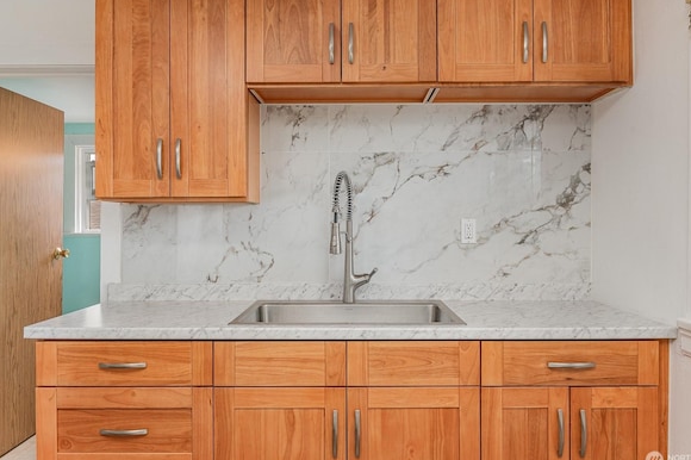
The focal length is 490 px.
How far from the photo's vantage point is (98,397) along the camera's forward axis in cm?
163

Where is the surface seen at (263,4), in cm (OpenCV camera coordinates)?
(-31, -86, 187)

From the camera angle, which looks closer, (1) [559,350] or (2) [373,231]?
(1) [559,350]

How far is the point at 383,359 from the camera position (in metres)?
1.60

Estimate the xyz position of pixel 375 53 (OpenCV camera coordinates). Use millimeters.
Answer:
(115, -669, 1853)

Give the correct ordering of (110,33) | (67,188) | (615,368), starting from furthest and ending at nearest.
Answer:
(67,188), (110,33), (615,368)

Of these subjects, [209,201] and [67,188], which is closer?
[209,201]

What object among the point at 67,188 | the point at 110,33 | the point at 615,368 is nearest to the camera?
the point at 615,368

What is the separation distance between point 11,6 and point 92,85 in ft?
2.52

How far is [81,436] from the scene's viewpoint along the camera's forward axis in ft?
5.38

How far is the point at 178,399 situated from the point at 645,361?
153cm

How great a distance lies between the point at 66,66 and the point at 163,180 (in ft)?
2.78

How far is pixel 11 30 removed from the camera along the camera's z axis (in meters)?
2.23

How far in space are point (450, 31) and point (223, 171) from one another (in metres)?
1.01

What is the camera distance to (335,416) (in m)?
1.60

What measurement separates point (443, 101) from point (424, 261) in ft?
2.35

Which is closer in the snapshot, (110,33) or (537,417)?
(537,417)

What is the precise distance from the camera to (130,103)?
74.6 inches

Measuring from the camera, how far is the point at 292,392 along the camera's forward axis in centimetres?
161

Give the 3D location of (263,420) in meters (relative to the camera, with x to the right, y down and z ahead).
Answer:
(-0.27, 0.62, 1.61)

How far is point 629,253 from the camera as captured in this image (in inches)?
73.5

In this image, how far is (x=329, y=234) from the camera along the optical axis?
7.28 feet

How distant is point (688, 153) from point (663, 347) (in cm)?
63
